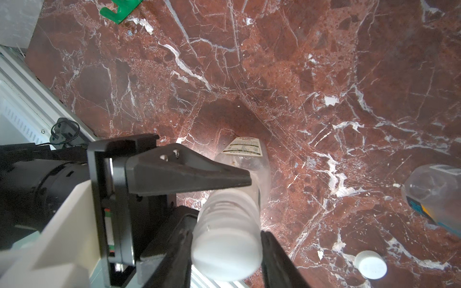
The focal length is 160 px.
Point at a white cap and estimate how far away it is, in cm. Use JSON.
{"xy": [368, 262], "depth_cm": 26.3}
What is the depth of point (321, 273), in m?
0.294
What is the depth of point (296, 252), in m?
0.297
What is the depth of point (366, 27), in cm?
22.8
